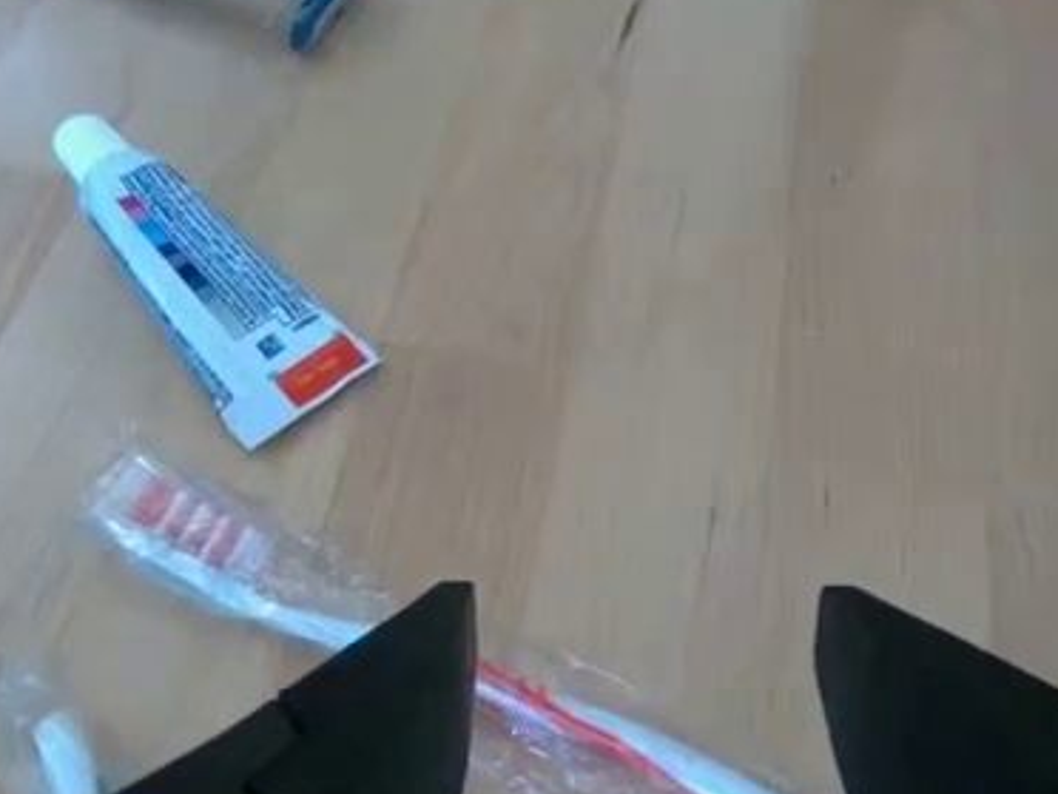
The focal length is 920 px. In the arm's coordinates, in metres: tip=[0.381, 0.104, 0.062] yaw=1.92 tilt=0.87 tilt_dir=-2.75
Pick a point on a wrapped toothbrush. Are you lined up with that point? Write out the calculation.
Wrapped toothbrush: pixel (516, 707)
Going straight down, the gripper lands at: (646, 748)
Gap right in the picture: about -0.024 m
Gap up in the picture: about 0.008 m
Picture right, in the arm's axes = (cos(yaw), sin(yaw)) = (cos(1.92), sin(1.92)) = (-0.342, 0.940)
Picture up, in the arm's axes = (-sin(yaw), cos(yaw)) = (-0.940, -0.342)
Move = gap right * picture right + gap up * picture up = -0.024 * (-0.342, 0.940) + 0.008 * (-0.940, -0.342) = (0.001, -0.025) m
Goal = tip + move = (0.381, 0.104) + (0.001, -0.025) = (0.382, 0.079) m
Distance to move = sqrt(0.001^2 + (-0.025)^2) = 0.025 m
Lined up (within 0.02 m)? 0.025 >= 0.02, so no
